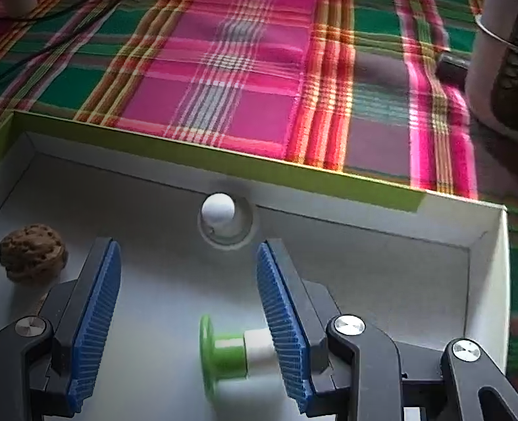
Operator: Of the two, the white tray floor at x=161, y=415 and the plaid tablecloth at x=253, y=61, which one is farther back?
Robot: plaid tablecloth
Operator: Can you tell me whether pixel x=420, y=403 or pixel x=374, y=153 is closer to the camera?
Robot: pixel x=420, y=403
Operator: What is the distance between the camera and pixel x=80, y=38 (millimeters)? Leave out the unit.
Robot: 270
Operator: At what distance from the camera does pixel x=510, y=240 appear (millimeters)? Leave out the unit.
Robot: 178
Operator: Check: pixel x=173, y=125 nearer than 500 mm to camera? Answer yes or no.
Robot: yes
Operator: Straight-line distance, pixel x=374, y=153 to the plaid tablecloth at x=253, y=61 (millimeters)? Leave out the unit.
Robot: 99
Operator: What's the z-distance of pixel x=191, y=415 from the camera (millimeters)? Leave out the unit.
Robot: 141
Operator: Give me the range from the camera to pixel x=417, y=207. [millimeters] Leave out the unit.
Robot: 158
